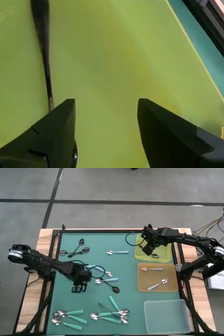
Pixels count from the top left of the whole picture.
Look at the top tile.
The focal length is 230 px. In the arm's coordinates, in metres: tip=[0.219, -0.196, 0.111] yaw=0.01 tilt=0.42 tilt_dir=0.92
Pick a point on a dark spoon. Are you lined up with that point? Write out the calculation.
Dark spoon: pixel (43, 46)
Going straight down, the gripper lands at: (70, 89)
Error right in the image ≈ -0.025 m
Error up in the image ≈ 0.039 m
Image right, in the arm's axes = (cos(yaw), sin(yaw)) = (cos(0.01), sin(0.01)) = (1.000, 0.010)
Image up, in the arm's axes = (-sin(yaw), cos(yaw)) = (-0.010, 1.000)
Move = error right × image right + error up × image up = -0.025 × (1.000, 0.010) + 0.039 × (-0.010, 1.000) = (-0.025, 0.039) m
Goal = tip + move = (0.219, -0.196) + (-0.025, 0.039) = (0.194, -0.157) m
Distance to move = √((-0.025)² + 0.039²) = 0.046 m
Lined up (within 0.02 m)? 0.046 ≥ 0.02, so no
